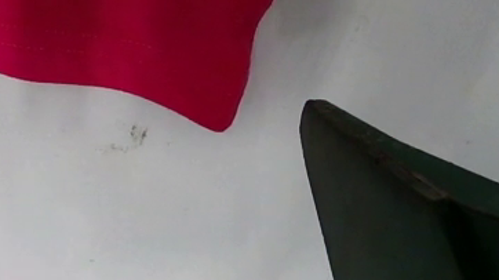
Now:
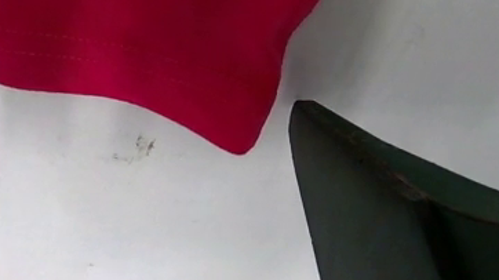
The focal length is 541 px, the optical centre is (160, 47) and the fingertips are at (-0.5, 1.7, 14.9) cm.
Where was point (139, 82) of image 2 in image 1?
[138, 72]
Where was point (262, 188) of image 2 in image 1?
[246, 175]
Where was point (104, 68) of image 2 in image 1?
[108, 60]
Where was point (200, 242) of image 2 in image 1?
[193, 233]
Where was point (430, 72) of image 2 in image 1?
[376, 56]
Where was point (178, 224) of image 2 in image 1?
[171, 214]
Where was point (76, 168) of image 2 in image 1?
[77, 160]
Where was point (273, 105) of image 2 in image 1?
[247, 84]
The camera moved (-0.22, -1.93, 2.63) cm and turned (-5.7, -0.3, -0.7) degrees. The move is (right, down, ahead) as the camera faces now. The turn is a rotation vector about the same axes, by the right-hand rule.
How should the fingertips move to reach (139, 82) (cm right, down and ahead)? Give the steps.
Match in image 1: (138, 72)
Lens distortion: small
Corrected for the turn = (138, 72) rotated by (5.7, 0.3, 0.7) degrees = (141, 18)
Disparity in y = 18 - 82 = -64 px
Pixels from centre = 18 - 47 = -29 px
Depth = (focal length * move down - pixels from centre * move ahead) / disparity = (541 * (-1.93) - (-29) * 2.63) / (-64) = (-1044.13 - (-76.27)) / (-64) = -967.86 / (-64) = 15.1 cm
Right of the camera = (x - centre x) * depth / focal length = (139 - 160) * 15.1 / 541 = -0.6 cm
Down from the camera = (y - centre y) * depth / focal length = (82 - 47) * 15.1 / 541 = 1.0 cm
Offset = (right, down, depth) - fingertips = (-0.6, 1.0, 15.1) - (-0.5, 1.7, 14.9) = (-0.1, -0.7, 0.2) cm
Between the fingers? maybe
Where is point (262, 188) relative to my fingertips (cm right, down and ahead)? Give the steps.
Match in image 1: (246, 175)
Lens distortion: small
Corrected for the turn = (246, 175) rotated by (5.7, 0.3, 0.7) degrees = (246, 120)
Disparity in y = 120 - 188 = -68 px
Pixels from centre = 120 - 47 = 73 px
Depth = (focal length * move down - pixels from centre * move ahead) / disparity = (541 * (-1.93) - 73 * 2.63) / (-68) = (-1044.13 - 191.99) / (-68) = -1236.12 / (-68) = 18.2 cm
Right of the camera = (x - centre x) * depth / focal length = (262 - 160) * 18.2 / 541 = 3.4 cm
Down from the camera = (y - centre y) * depth / focal length = (188 - 47) * 18.2 / 541 = 4.7 cm
Offset = (right, down, depth) - fingertips = (3.4, 4.7, 18.2) - (-0.5, 1.7, 14.9) = (3.9, 3.0, 3.3) cm
Between the fingers? no
